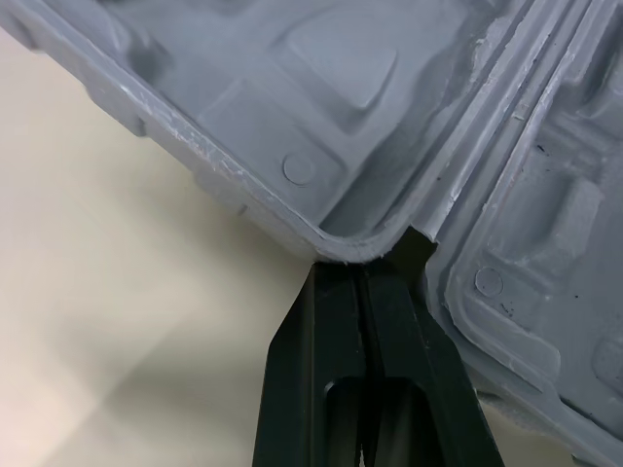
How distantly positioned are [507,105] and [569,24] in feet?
0.16

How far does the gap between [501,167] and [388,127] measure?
33mm

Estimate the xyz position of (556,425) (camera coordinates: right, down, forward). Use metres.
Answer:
(0.051, 0.040, 0.078)

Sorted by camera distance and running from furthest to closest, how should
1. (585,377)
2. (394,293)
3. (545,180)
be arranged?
(545,180)
(585,377)
(394,293)

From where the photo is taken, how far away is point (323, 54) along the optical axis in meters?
0.12

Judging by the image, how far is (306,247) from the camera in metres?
0.07

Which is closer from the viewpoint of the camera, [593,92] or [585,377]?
[585,377]

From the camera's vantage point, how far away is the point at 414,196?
0.08 metres

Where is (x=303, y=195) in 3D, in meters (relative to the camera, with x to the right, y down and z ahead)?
(-0.002, -0.010, 0.099)

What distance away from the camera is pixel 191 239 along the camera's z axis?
0.322 feet

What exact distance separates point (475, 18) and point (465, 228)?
8.7 centimetres

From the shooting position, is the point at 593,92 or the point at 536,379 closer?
the point at 536,379

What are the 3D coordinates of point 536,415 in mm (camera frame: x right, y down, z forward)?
(47, 38, 78)

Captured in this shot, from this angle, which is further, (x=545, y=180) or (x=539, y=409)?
(x=545, y=180)

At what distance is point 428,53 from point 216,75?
71 mm

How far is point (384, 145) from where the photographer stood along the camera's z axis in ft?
0.35

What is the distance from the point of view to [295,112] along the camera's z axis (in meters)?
0.11

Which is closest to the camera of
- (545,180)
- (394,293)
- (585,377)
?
(394,293)

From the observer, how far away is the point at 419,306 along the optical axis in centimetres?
6.6

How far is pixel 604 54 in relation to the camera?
0.13m

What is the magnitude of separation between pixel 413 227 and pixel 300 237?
0.084ft

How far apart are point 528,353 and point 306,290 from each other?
53mm

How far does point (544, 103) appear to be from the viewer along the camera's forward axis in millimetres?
111
